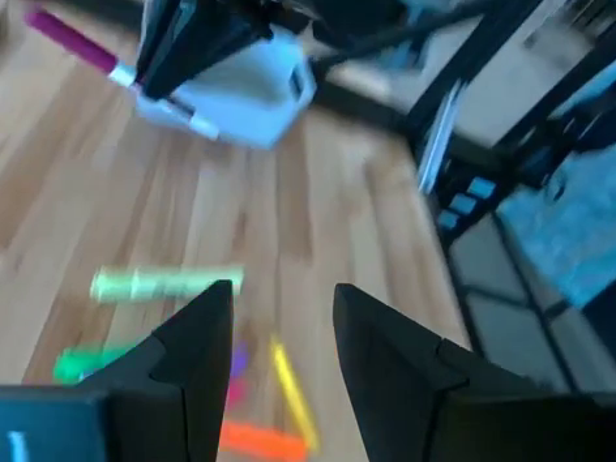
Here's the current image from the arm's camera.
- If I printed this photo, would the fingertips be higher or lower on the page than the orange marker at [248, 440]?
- higher
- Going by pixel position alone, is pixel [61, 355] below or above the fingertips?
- below
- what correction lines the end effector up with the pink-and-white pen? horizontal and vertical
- 11.6cm left, 8.3cm up
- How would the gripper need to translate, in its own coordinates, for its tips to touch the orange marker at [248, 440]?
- 1.4cm left, 18.1cm down, 12.9cm forward
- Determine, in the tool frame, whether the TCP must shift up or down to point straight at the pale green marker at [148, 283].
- down
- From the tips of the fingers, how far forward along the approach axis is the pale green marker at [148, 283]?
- approximately 20.0cm
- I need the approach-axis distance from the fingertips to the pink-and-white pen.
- approximately 13.3cm
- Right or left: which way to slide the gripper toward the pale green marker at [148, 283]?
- left
